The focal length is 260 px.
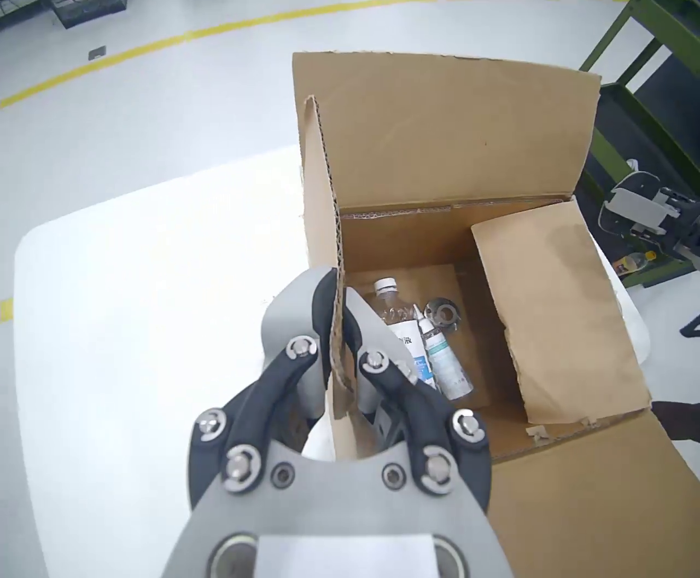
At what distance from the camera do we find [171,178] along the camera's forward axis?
46.62 inches

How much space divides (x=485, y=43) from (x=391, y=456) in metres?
2.46

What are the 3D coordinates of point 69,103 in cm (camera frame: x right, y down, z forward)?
(-153.1, -106.1, 130.4)

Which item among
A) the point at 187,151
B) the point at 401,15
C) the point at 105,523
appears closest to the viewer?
the point at 105,523

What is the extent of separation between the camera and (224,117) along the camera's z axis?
1.30m

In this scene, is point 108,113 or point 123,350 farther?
point 108,113

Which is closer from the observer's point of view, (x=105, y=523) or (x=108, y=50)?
(x=105, y=523)

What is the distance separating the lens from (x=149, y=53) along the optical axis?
4.697ft

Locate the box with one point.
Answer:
(406,241)

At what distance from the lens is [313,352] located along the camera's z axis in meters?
0.10

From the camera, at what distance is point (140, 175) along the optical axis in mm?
1183

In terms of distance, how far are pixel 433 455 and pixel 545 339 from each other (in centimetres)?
27.7

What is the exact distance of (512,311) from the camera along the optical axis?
0.28m

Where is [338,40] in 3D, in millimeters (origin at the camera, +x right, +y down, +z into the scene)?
(-13, -1535, 1521)

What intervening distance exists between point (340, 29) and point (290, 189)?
6.011 feet

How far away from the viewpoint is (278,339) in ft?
0.33

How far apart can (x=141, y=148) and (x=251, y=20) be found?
1158 millimetres

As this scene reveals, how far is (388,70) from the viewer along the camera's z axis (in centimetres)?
19.0
